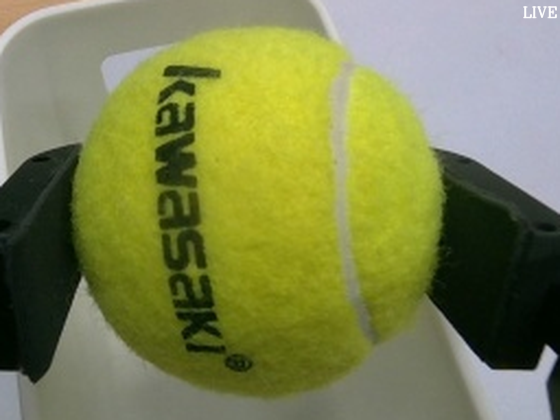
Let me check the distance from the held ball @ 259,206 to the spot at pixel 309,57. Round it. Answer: ~1 inch
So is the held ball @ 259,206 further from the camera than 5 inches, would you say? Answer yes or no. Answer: no
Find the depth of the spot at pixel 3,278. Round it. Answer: ~3 inches
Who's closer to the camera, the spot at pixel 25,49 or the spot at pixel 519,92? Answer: the spot at pixel 25,49
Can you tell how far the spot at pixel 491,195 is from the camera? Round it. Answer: ~4 inches
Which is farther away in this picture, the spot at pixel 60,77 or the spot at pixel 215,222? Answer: the spot at pixel 60,77
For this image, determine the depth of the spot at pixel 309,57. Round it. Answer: ~3 inches
